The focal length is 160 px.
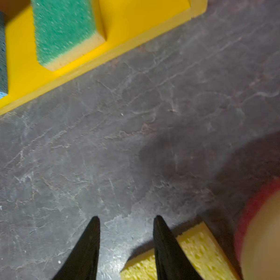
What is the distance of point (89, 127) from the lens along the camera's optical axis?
159 millimetres

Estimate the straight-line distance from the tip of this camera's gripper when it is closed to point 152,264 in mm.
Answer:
46

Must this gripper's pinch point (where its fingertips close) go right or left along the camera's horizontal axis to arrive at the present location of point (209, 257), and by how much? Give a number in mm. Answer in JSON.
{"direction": "right", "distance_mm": 54}

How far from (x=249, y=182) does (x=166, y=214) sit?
0.06 m

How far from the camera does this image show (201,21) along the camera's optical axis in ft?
0.43

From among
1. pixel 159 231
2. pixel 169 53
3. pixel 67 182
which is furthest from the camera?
pixel 67 182

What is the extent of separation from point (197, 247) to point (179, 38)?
0.489 feet

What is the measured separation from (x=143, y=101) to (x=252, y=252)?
11.5 cm

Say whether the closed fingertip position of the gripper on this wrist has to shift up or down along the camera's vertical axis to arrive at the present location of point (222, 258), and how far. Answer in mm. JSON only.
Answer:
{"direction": "down", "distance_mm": 21}

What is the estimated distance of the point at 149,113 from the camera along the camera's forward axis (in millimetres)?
141

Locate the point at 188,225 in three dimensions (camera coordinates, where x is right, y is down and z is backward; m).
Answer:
(0.036, 0.060, -0.126)

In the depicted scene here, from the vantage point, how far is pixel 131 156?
0.14 metres

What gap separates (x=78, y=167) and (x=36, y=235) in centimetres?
9.4

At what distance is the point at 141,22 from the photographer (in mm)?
135

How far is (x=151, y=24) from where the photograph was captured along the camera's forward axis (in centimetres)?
13.2

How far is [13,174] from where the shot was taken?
19.0 cm

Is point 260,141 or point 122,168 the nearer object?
point 260,141

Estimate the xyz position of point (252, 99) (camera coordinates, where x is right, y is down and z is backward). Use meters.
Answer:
(0.078, -0.027, -0.119)

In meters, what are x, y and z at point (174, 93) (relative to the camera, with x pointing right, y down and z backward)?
(0.028, -0.036, -0.136)

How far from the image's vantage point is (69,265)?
0.198ft

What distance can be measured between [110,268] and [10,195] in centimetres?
15.5

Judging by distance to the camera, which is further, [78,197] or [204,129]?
[78,197]

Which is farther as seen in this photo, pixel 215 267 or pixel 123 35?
pixel 123 35

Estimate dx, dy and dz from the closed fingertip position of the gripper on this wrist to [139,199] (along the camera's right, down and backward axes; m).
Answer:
(0.010, 0.000, -0.044)

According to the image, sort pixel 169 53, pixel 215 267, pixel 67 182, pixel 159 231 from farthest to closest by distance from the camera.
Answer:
pixel 67 182, pixel 169 53, pixel 215 267, pixel 159 231

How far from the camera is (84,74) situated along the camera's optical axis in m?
0.17

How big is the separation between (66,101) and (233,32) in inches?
6.44
